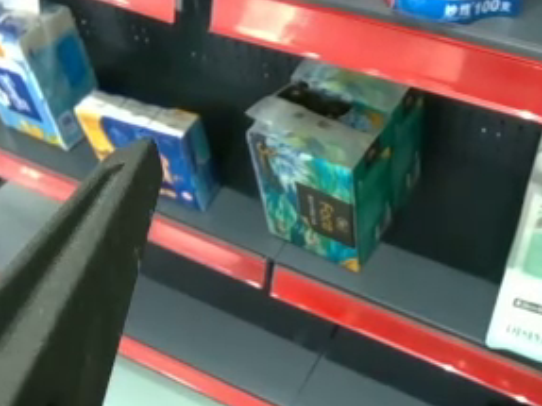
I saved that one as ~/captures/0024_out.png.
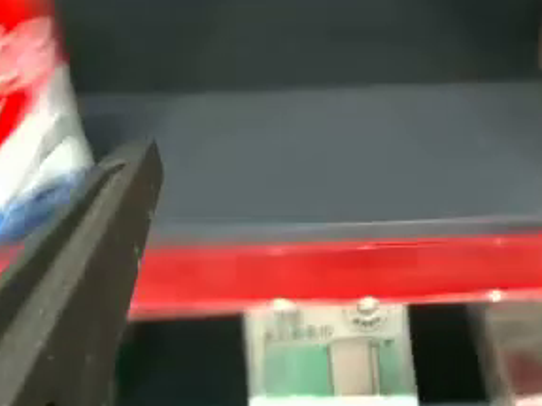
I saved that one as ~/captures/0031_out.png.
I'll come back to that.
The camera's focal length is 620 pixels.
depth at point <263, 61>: 47 cm
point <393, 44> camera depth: 46 cm
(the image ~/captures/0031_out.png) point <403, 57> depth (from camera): 45 cm
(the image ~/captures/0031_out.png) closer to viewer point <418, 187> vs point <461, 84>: point <418, 187>
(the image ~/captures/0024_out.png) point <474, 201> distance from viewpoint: 79 cm
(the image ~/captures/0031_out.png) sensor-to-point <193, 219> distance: 36 cm
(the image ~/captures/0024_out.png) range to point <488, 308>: 69 cm
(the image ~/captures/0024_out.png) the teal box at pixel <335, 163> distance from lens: 61 cm
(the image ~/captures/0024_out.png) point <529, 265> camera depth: 64 cm
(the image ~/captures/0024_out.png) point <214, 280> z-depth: 115 cm
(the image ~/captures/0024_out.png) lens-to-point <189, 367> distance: 105 cm
